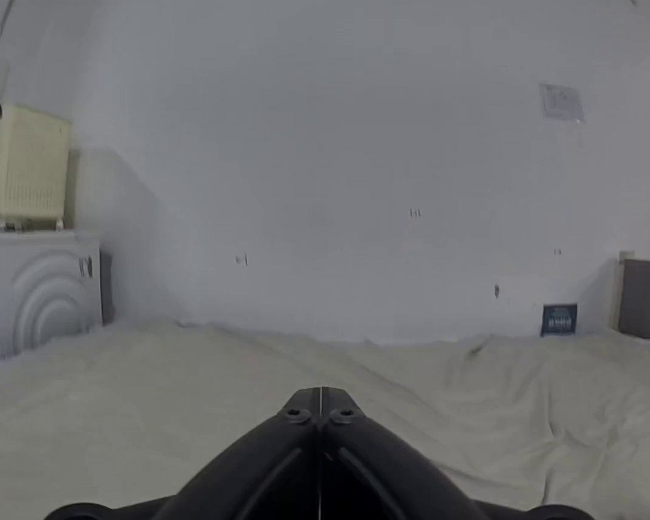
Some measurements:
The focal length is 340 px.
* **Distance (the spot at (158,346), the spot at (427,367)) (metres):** 0.773
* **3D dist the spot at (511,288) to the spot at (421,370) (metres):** 0.616
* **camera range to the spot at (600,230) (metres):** 1.167
